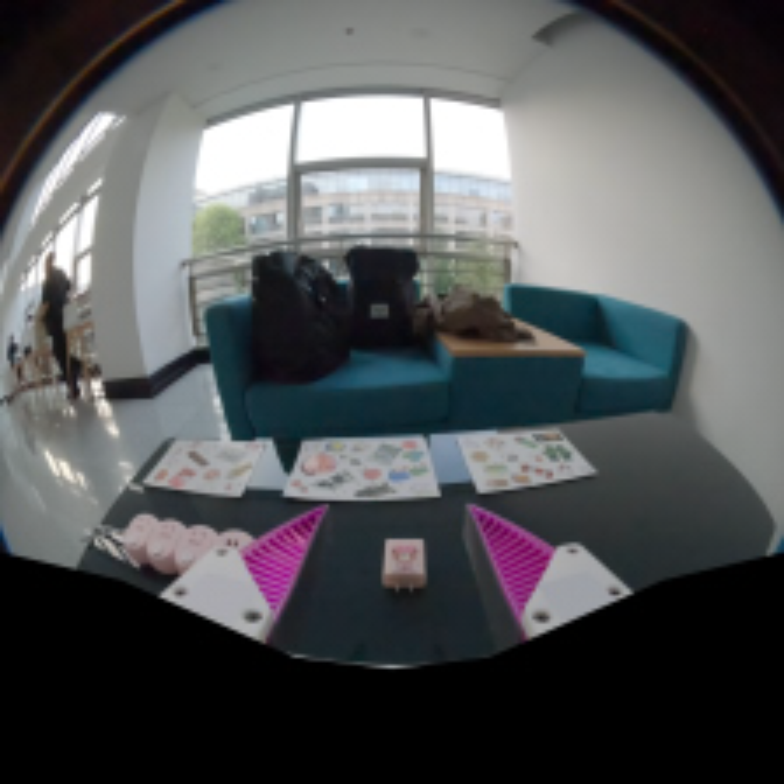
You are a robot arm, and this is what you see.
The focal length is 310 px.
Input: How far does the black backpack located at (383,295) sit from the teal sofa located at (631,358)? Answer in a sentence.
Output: In the real scene, the teal sofa located at (631,358) and the black backpack located at (383,295) are separated by 119.0 centimetres, point to point.
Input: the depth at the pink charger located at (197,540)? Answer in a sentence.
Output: Relative to the camera, the pink charger located at (197,540) sits at a depth of 25.4 centimetres.
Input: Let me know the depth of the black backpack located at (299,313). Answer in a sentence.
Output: The camera's distance to the black backpack located at (299,313) comes out to 78.7 centimetres.
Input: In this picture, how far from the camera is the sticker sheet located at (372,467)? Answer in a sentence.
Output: Measured from the camera, the sticker sheet located at (372,467) is 44.8 centimetres away.
